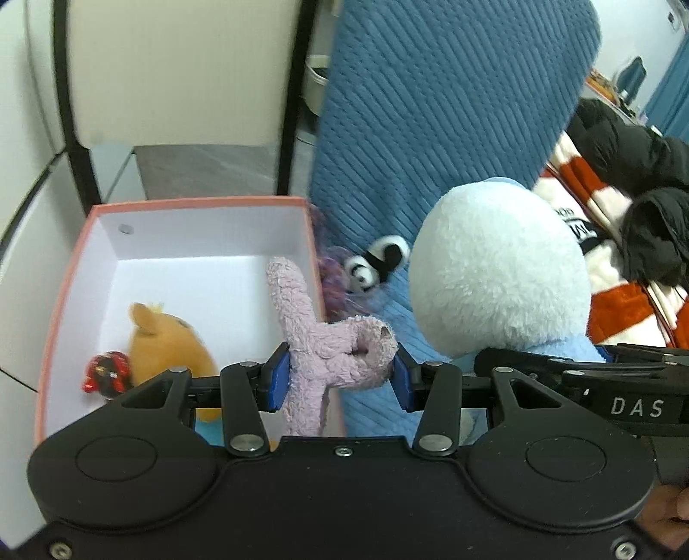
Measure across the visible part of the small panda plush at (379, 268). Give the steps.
Real span: about 5.5 cm
Endpoints: (367, 249), (386, 279)
Span in pixels = sqrt((386 - 367)^2 + (279 - 249)^2) = 36 px
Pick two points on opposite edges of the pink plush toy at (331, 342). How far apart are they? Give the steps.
Real span: about 4.6 cm
Endpoints: (289, 347), (393, 335)
Span in pixels = sqrt((393 - 289)^2 + (347 - 335)^2) = 105 px
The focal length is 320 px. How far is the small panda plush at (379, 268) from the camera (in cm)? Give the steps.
Distance from the camera = focal length * real span / span in pixels = 320 * 5.5 / 36 = 48.9 cm
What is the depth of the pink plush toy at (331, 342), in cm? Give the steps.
Distance from the camera = focal length * real span / span in pixels = 320 * 4.6 / 105 = 14.0 cm
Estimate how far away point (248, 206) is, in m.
0.41
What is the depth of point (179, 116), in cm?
33.6
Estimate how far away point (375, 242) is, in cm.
49.1
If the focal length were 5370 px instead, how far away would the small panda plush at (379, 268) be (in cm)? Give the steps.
Distance from the camera = focal length * real span / span in pixels = 5370 * 5.5 / 36 = 820.4 cm
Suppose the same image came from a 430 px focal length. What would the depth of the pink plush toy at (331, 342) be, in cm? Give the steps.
Distance from the camera = focal length * real span / span in pixels = 430 * 4.6 / 105 = 18.8 cm
